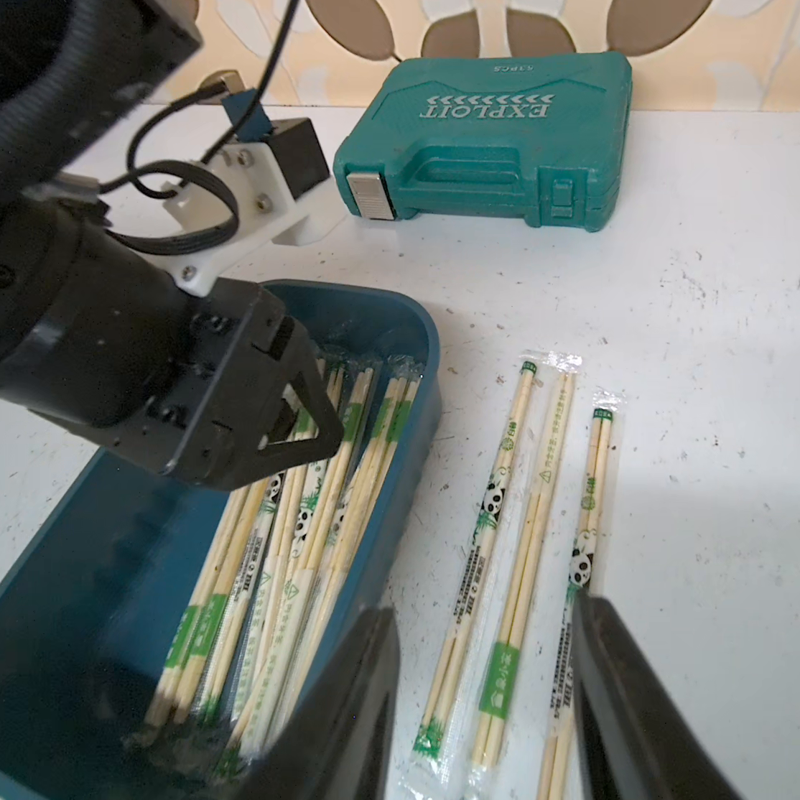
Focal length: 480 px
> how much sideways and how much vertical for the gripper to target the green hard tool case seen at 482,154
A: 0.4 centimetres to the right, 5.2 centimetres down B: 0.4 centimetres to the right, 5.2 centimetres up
B
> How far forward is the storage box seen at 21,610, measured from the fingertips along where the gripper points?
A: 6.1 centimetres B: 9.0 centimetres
B
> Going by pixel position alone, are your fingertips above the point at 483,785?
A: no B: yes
B
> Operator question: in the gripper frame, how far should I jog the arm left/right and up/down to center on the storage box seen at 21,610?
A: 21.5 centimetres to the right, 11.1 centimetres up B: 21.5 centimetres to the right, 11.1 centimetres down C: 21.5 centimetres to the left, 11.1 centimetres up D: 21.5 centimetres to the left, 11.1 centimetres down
D
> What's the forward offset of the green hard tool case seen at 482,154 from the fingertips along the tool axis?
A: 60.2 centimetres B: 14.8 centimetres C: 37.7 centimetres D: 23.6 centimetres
C
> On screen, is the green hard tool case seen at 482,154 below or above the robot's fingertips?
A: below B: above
B
